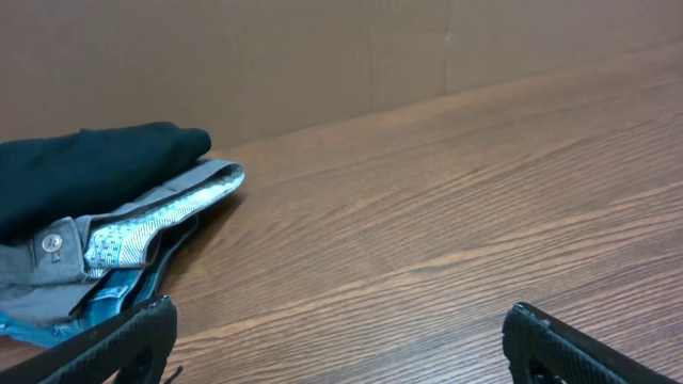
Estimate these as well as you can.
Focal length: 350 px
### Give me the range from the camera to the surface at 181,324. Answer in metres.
The surface at 181,324 sits about 0.303 m away.

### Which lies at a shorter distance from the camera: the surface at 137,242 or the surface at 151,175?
The surface at 137,242, it seems.

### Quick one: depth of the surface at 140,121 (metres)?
Approximately 0.537 m.

